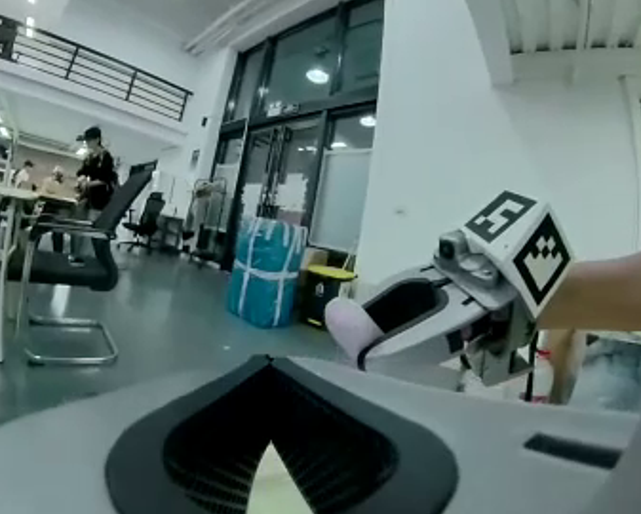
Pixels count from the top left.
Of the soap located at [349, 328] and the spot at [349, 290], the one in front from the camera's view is the soap located at [349, 328].
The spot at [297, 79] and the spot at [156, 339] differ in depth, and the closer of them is the spot at [156, 339].
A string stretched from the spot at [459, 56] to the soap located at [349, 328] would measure 3.18 m.
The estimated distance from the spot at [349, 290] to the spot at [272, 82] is 3.91 m.
